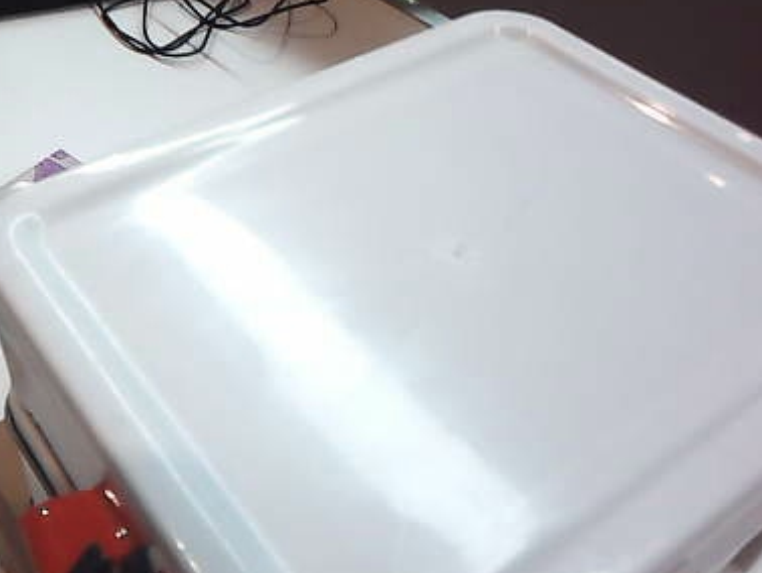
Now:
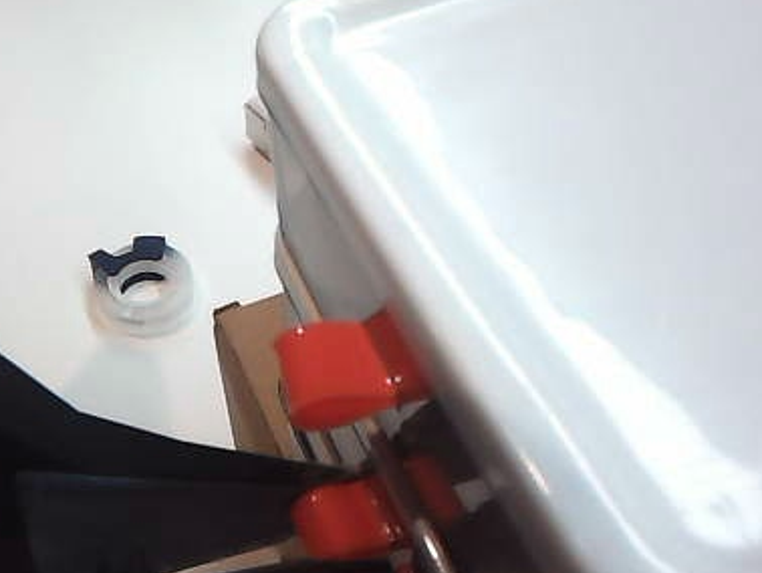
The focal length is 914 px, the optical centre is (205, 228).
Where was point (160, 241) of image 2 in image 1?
out of view
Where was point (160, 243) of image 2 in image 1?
out of view
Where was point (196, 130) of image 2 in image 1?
out of view
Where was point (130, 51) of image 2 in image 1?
out of view
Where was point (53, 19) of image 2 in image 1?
out of view
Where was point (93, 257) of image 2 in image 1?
out of view
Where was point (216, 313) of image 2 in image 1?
out of view
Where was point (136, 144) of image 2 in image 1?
out of view
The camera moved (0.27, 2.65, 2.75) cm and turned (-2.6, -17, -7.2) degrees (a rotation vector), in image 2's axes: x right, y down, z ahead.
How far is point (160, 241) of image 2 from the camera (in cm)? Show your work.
Same point in image 1: out of view, so can't triangulate
Depth: about 46.1 cm
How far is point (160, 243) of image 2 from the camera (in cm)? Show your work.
Same point in image 1: out of view, so can't triangulate
Depth: about 46.0 cm
